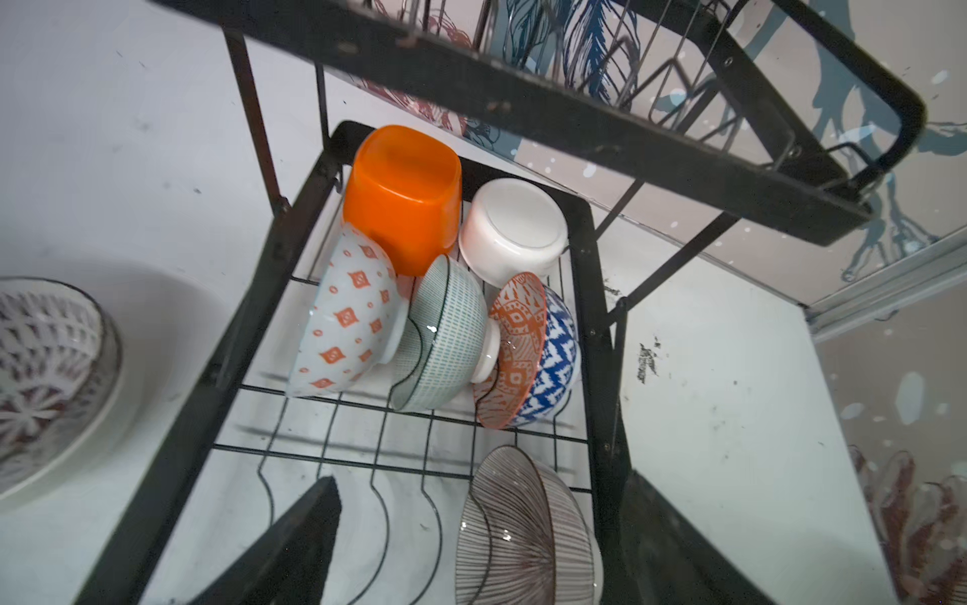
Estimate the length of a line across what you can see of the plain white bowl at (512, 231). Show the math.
Physical span ≈ 9.4 cm
Opposite edges: (469, 206), (553, 262)
Span in the image = √((553 − 469)² + (262 − 206)²) = 101 px
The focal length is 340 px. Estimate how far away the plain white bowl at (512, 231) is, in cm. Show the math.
Depth = focal length × physical span / span in the image = 340 × 9.4 / 101 = 31.6 cm
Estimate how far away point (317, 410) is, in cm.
26.4
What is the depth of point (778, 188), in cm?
12.4
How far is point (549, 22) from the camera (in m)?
0.414
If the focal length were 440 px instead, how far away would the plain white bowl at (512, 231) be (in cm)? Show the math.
Depth = focal length × physical span / span in the image = 440 × 9.4 / 101 = 41.0 cm
